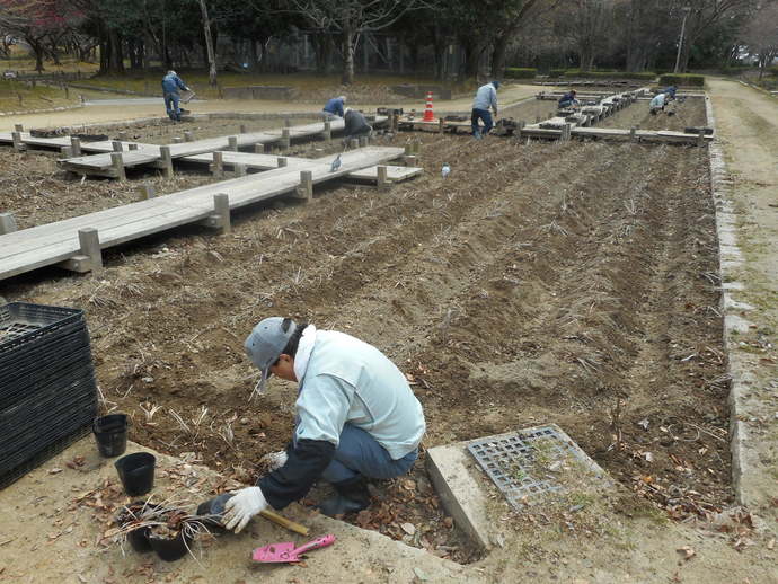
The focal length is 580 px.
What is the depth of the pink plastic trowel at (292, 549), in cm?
265.2
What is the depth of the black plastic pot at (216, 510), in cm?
274.6
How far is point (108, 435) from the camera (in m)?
3.33
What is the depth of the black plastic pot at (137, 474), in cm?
301.6
